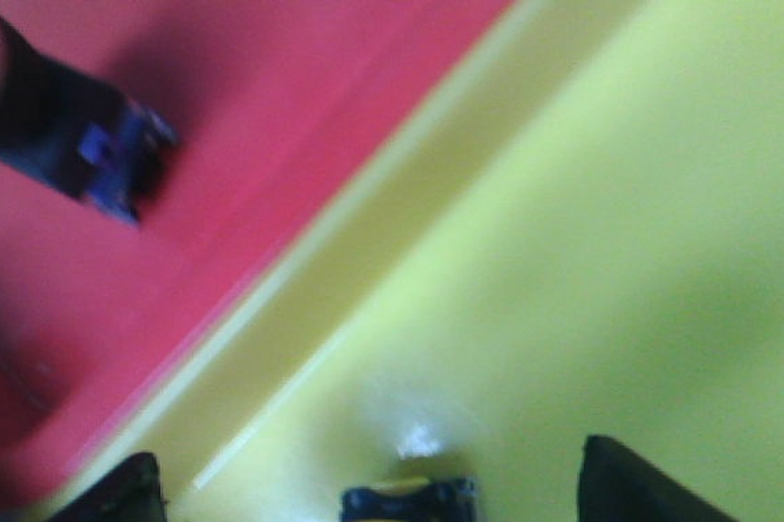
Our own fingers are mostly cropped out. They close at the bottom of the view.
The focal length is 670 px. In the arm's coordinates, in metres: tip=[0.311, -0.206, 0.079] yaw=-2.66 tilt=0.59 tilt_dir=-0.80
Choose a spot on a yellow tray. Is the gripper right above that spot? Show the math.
Yellow tray: pixel (568, 256)
Going straight down, the gripper lands at: (403, 489)
Gap right in the image: about 0.039 m
Gap up in the image: about 0.056 m
Image right, in the arm's axes = (cos(yaw), sin(yaw)) = (cos(-2.66), sin(-2.66)) = (-0.886, -0.463)
Image up, in the arm's axes = (-sin(yaw), cos(yaw)) = (0.463, -0.886)
Move = gap right * image right + gap up * image up = 0.039 * (-0.886, -0.463) + 0.056 * (0.463, -0.886) = (-0.009, -0.068) m
Goal = tip + move = (0.311, -0.206) + (-0.009, -0.068) = (0.302, -0.274) m
Length of the move = sqrt((-0.009)^2 + (-0.068)^2) = 0.069 m
Lined up (within 0.02 m)? 0.069 >= 0.02, so no
